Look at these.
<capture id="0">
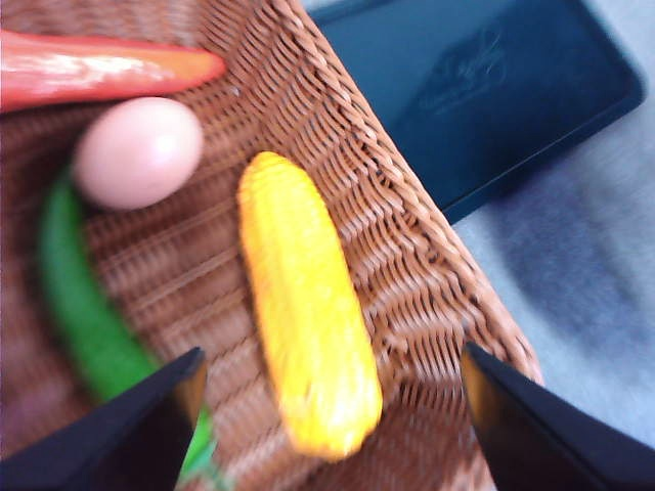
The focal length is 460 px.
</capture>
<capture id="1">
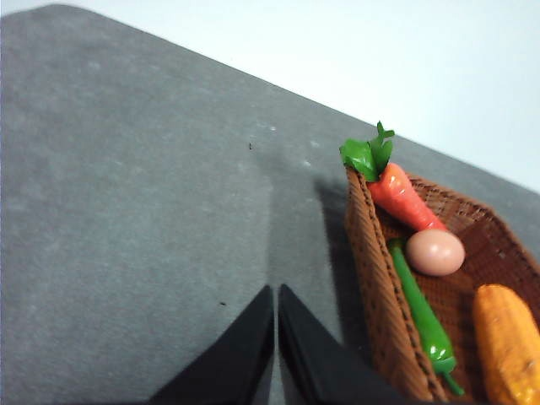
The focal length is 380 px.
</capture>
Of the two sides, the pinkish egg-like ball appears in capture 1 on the right.
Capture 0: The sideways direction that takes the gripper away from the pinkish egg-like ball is right.
